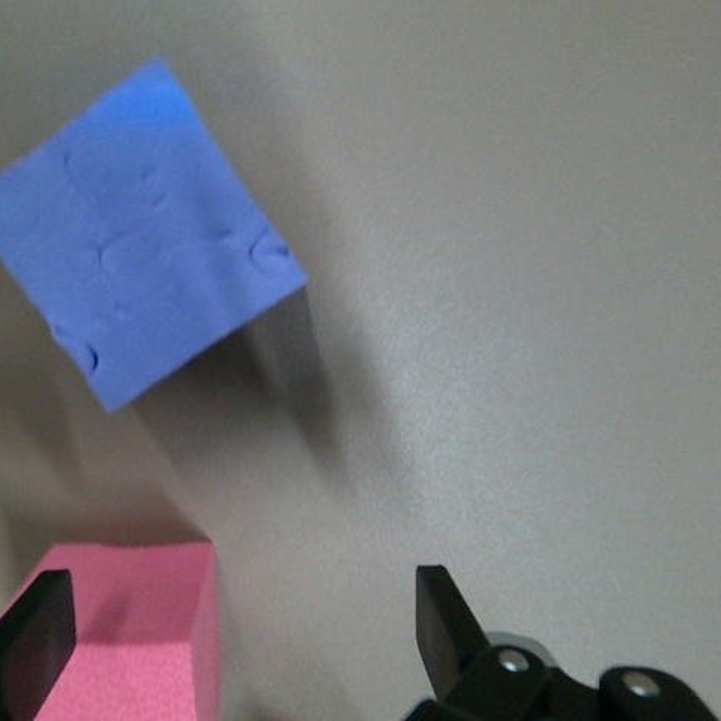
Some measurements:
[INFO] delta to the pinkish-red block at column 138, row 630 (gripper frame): Left: 3.0 centimeters, then down: 1.4 centimeters, then back: 0.5 centimeters
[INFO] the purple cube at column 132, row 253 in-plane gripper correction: Left: 2.6 centimeters, then up: 8.8 centimeters
